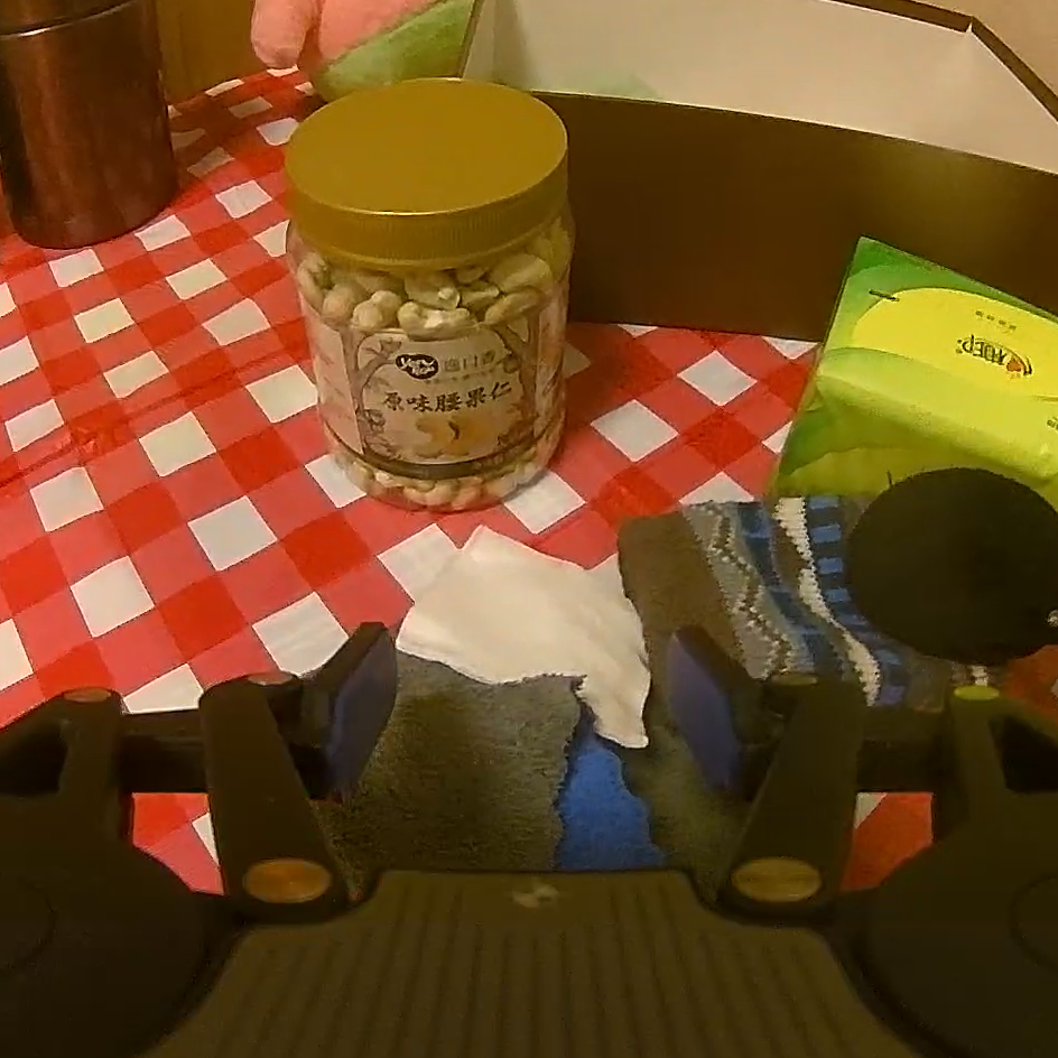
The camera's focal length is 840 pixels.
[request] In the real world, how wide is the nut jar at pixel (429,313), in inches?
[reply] 4 inches.
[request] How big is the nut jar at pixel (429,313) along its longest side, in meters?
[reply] 0.16 meters.
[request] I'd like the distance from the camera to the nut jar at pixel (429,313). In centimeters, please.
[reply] 26 centimeters.
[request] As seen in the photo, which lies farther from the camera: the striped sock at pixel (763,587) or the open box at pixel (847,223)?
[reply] The open box.
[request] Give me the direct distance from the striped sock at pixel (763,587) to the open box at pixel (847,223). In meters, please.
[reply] 0.18 meters.
